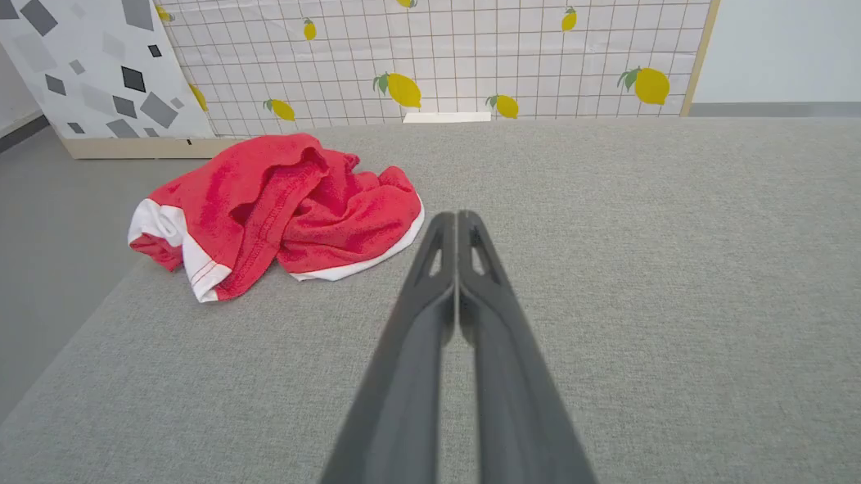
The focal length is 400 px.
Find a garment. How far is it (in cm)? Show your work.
Pixel: (279, 203)
Edges: (127, 238), (413, 188)
Span in pixels = √((413 - 127)² + (238 - 188)²) = 290 px
Physical span ≈ 23.5 cm
Distance from the camera = focal length · physical span / span in pixels = 400 · 23.5 / 290 = 32.4 cm
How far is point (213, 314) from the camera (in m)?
0.289
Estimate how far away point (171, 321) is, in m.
0.290
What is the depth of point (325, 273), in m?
0.295
